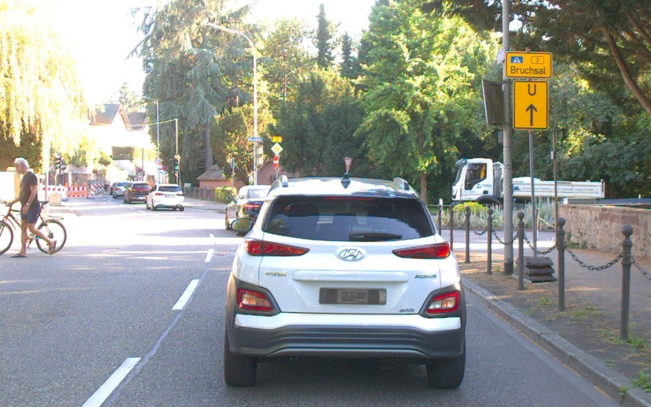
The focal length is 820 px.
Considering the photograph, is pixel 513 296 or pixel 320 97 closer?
pixel 513 296

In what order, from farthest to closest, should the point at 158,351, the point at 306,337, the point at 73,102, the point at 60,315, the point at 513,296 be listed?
the point at 73,102 > the point at 513,296 > the point at 60,315 > the point at 158,351 > the point at 306,337

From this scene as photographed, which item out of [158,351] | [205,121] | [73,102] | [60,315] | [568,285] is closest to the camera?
[158,351]

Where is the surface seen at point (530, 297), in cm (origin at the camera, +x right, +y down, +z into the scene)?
(267, 116, 1066)

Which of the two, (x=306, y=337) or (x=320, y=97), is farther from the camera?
(x=320, y=97)

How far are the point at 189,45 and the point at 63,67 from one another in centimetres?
5039

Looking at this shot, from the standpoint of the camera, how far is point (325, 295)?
18.0 ft

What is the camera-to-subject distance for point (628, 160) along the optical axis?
42.8m

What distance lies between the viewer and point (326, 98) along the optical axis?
5267 cm

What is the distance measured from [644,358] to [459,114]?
1680 inches

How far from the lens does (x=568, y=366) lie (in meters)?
7.06

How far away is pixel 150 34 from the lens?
76529mm

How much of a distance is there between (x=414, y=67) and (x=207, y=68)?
27781 mm

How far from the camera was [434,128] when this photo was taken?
50639 millimetres

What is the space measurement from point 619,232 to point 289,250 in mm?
13200

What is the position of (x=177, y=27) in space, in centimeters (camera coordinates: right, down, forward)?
(-1387, -1568, 7636)

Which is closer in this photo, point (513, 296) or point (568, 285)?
point (513, 296)

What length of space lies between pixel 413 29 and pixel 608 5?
3821cm

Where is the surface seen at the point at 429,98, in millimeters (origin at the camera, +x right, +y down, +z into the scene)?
(6336, -6092, 49877)

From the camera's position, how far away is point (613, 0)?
1265cm

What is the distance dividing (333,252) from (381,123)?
44049mm

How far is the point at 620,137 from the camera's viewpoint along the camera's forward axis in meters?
46.7

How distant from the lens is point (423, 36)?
4765 cm
